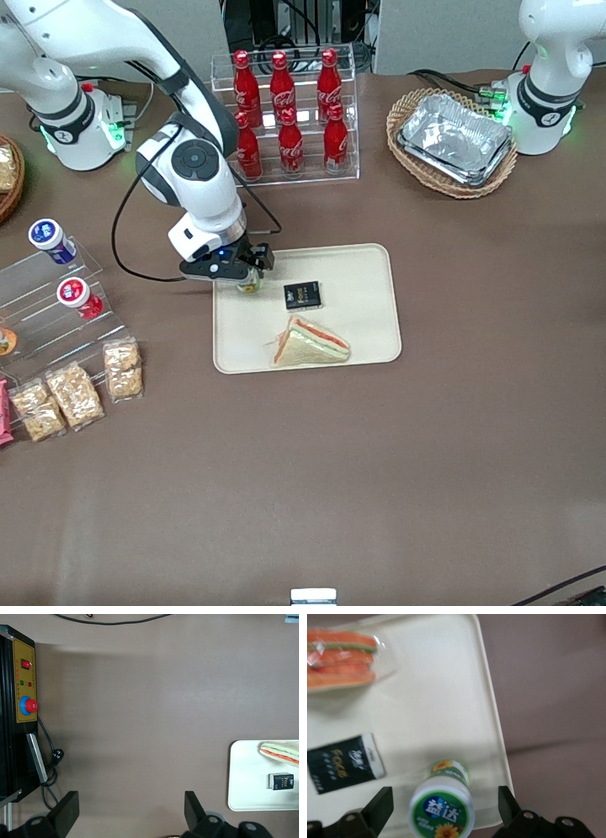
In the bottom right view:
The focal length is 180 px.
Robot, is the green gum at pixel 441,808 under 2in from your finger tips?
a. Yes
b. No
a
